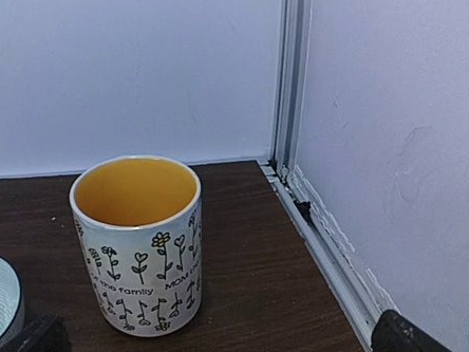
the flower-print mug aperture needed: 7.9 centimetres
